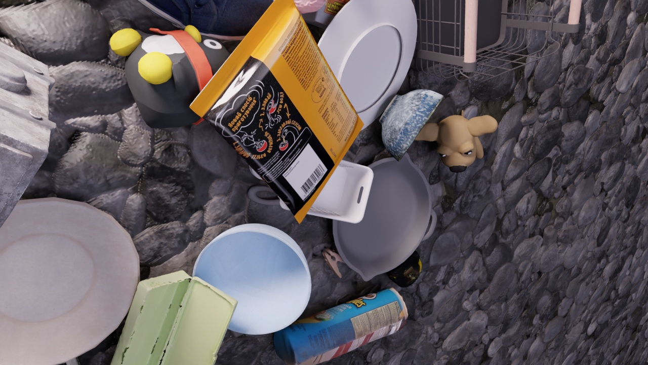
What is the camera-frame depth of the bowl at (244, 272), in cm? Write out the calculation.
Edges: (192, 275), (310, 275)
Real size parallel to the image plane: about 15.5 cm
Size in pixels = 310 - 192 = 118 px
Focal length: about 460 px
Depth = focal length * real size / size in pixels = 460 * 15.5 / 118 = 60.4 cm
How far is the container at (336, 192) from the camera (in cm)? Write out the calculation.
Edges: (350, 162), (334, 220)
Real size parallel to the image plane: about 8.2 cm
Size in pixels = sqrt((350 - 334)^2 + (220 - 162)^2) = 60 px
Depth = focal length * real size / size in pixels = 460 * 8.2 / 60 = 62.9 cm
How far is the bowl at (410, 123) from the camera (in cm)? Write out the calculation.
Edges: (435, 91), (391, 155)
Real size parallel to the image plane: about 11.4 cm
Size in pixels = sqrt((435 - 391)^2 + (155 - 91)^2) = 78 px
Depth = focal length * real size / size in pixels = 460 * 11.4 / 78 = 67.2 cm
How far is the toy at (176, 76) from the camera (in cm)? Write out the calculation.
Edges: (111, 49), (227, 49)
Real size parallel to the image plane: about 11.9 cm
Size in pixels = 227 - 111 = 116 px
Depth = focal length * real size / size in pixels = 460 * 11.9 / 116 = 47.2 cm
